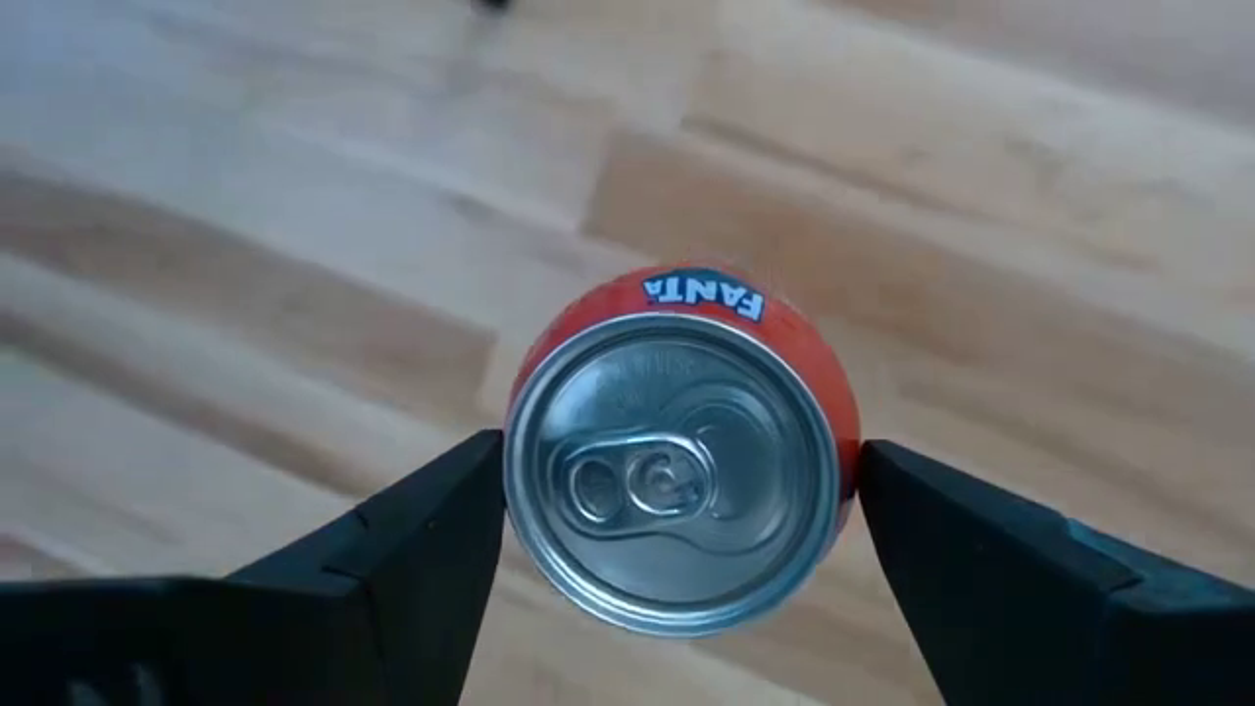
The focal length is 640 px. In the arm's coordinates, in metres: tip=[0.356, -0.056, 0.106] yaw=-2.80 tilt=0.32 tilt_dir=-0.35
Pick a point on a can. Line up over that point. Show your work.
Can: pixel (681, 424)
Where the gripper would land: (699, 462)
Gap right in the image ≈ -0.001 m
Gap up in the image ≈ 0.008 m
Image right, in the arm's axes = (cos(yaw), sin(yaw)) = (cos(-2.80), sin(-2.80)) = (-0.942, -0.335)
Image up, in the arm's axes = (-sin(yaw), cos(yaw)) = (0.335, -0.942)
Move = gap right × image right + gap up × image up = -0.001 × (-0.942, -0.335) + 0.008 × (0.335, -0.942) = (0.004, -0.007) m
Goal = tip + move = (0.356, -0.056) + (0.004, -0.007) = (0.360, -0.063) m
Distance to move = √(0.004² + (-0.007)²) = 0.008 m
Lined up before the move (within 0.02 m)? 0.008 < 0.02, so yes
